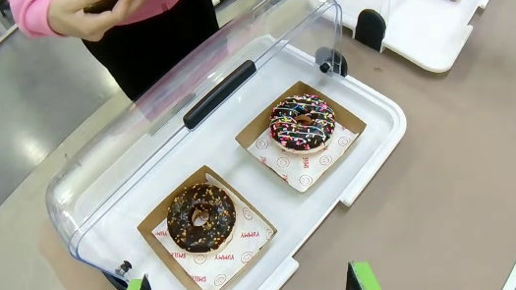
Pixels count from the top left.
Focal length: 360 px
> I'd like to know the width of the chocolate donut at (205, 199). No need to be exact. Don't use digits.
nine centimetres
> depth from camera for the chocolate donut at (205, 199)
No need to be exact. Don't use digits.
forty-seven centimetres
